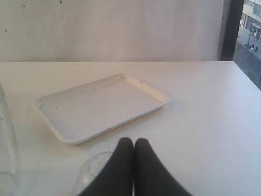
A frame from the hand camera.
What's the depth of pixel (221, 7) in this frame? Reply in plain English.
From the viewpoint of this photo, pixel (221, 7) is 66.7 cm away.
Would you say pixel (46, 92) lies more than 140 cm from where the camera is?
No.
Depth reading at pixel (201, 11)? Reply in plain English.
The scene depth at pixel (201, 11) is 67.1 cm.
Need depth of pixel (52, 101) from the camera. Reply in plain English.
Looking through the camera, pixel (52, 101) is about 53.2 cm away.
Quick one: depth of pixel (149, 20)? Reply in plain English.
Measured from the camera, pixel (149, 20) is 68.1 cm away.
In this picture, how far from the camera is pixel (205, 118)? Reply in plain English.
From where the picture was taken, pixel (205, 118) is about 47.9 cm away.
